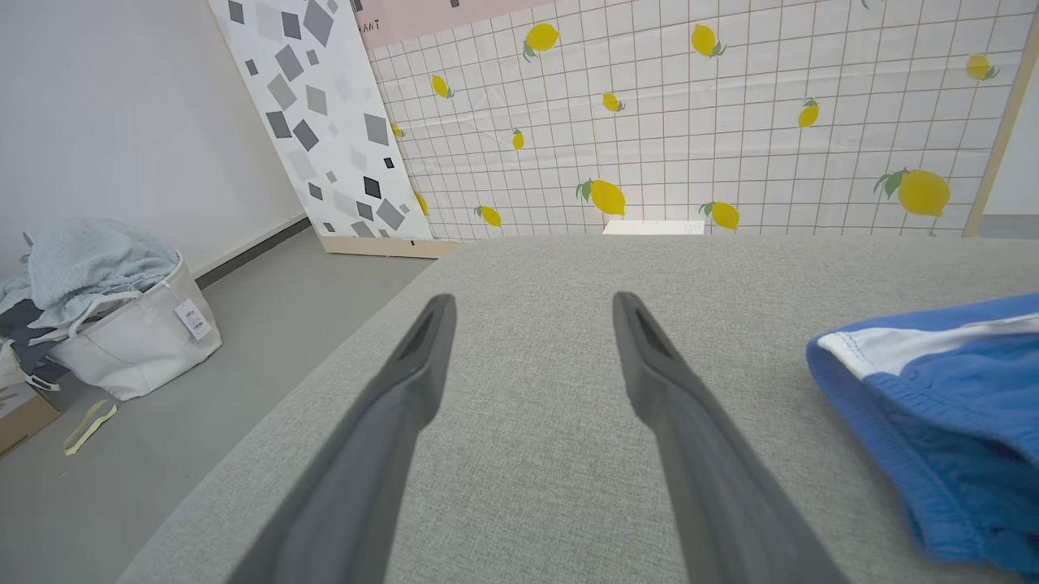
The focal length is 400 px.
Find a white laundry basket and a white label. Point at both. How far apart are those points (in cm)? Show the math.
White laundry basket: at (131, 349), depth: about 100.1 cm
White label: at (189, 315), depth: about 109.2 cm
Difference across the image: about 12.0 cm
Depth difference = 109.2 - 100.1 = 9.1 cm
Straight-line distance = sqrt(difference across the image^2 + depth difference^2) = sqrt(12.0^2 + 9.1^2) = 15.1 cm
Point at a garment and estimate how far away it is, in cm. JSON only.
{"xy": [95, 258], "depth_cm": 96.0}
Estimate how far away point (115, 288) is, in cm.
98.5
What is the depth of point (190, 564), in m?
0.237
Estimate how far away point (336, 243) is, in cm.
152.4
